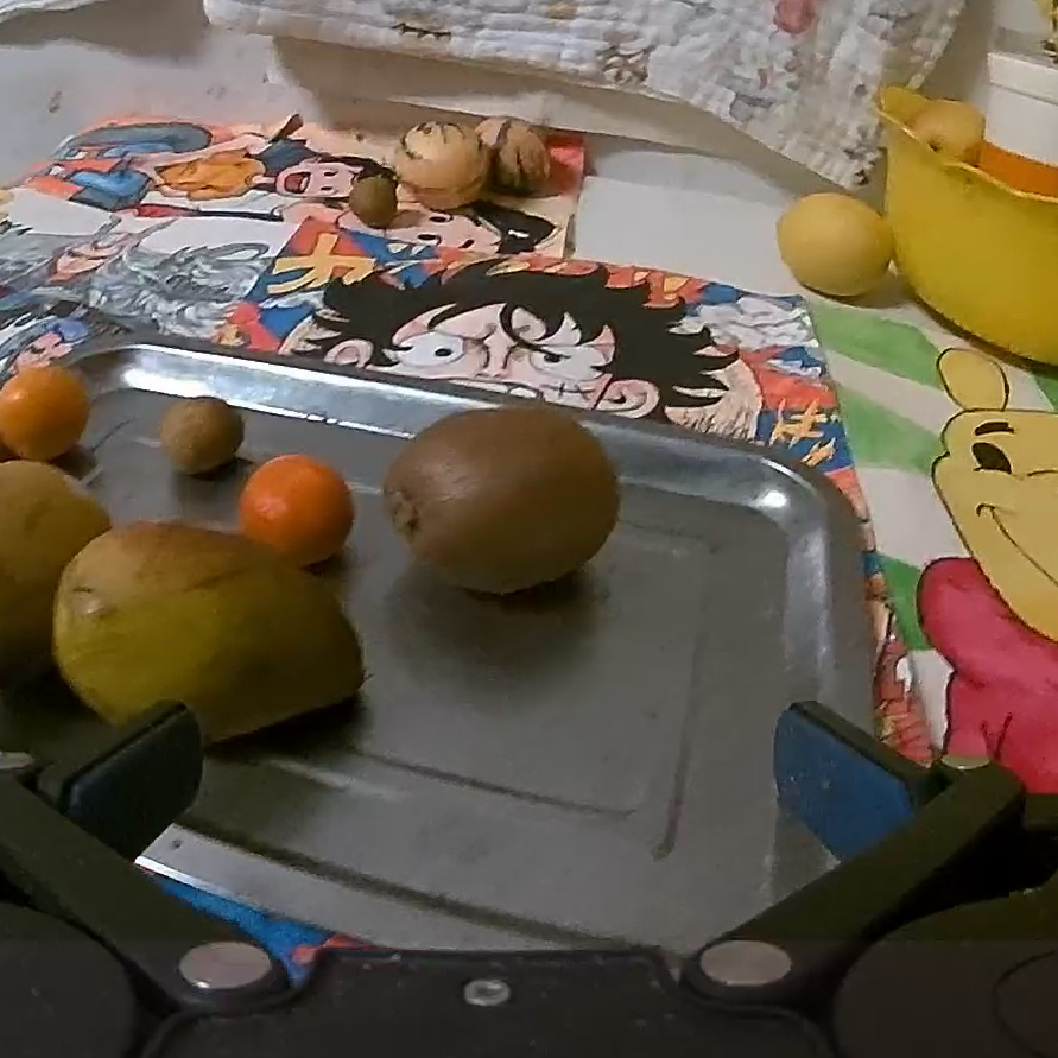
<question>Tell me how wide the kiwi at (500, 499) is. (in centimeters)</question>
<answer>6.0</answer>
<question>Work out how far the metal tray at (552, 767) is from the kiwi at (500, 499). (in centimeters)</question>
<answer>6.9</answer>
<question>What's the straight distance from the yellow fruit at (836, 242) over to the yellow bowl at (1047, 279)? (in centimeters)</question>
<answer>11.4</answer>
<question>The metal tray — depth? (in centimeters)</question>
<answer>20.9</answer>
<question>please estimate depth for the yellow fruit at (836, 242)
(in centimeters)</question>
<answer>42.1</answer>
